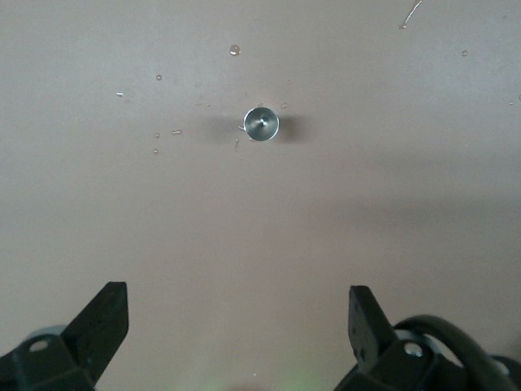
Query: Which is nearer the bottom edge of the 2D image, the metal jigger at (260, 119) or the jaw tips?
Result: the jaw tips
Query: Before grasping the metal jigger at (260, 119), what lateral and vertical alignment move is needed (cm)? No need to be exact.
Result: 1 cm to the right, 9 cm up
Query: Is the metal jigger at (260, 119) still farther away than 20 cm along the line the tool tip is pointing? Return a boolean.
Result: true
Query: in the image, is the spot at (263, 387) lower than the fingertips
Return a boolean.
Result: true
